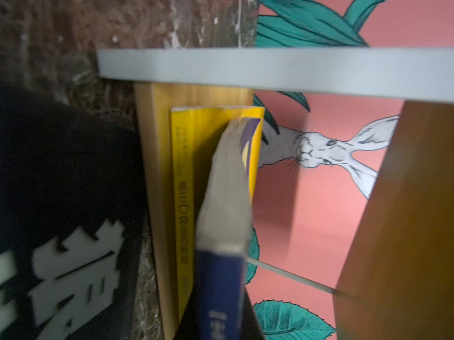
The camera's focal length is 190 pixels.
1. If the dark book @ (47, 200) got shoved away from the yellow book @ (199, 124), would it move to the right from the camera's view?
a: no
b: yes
a
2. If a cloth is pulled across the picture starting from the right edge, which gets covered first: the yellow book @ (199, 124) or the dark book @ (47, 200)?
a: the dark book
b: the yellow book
b
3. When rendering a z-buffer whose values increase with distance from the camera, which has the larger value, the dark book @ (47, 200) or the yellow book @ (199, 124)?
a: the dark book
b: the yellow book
b
